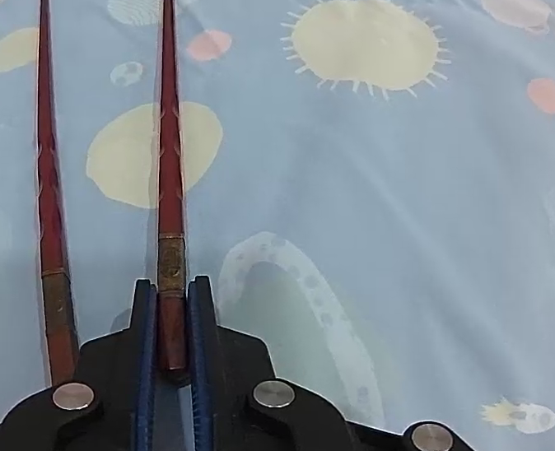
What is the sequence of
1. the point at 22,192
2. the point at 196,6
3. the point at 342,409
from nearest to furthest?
the point at 342,409, the point at 22,192, the point at 196,6

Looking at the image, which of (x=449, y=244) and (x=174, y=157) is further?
(x=174, y=157)

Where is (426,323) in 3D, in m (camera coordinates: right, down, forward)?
(0.038, 0.025, 0.124)

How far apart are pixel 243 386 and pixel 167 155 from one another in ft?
0.310

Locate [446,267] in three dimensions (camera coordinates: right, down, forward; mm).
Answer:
(46, 12, 134)

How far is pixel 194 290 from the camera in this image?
118 millimetres

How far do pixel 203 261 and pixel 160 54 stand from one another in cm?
10.2

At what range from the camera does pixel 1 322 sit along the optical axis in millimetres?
128

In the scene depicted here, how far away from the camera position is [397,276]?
0.435ft

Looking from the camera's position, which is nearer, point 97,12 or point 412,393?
point 412,393

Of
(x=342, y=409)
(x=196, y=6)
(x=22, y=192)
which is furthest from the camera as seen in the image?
(x=196, y=6)

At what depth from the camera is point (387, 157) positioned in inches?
6.18

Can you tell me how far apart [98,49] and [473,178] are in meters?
0.161

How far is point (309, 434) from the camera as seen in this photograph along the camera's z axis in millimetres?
71

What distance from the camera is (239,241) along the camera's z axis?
5.60 inches

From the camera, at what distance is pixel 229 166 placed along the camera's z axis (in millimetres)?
158

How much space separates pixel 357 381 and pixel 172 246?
0.061 meters

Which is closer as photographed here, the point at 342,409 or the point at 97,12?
the point at 342,409

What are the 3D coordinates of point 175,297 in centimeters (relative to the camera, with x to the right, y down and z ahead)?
(-2.5, 1.8, 12.6)

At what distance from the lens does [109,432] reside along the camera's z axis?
2.79 inches

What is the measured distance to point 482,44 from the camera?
0.619 ft

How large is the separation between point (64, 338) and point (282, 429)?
73 mm

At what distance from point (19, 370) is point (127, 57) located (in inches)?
5.36
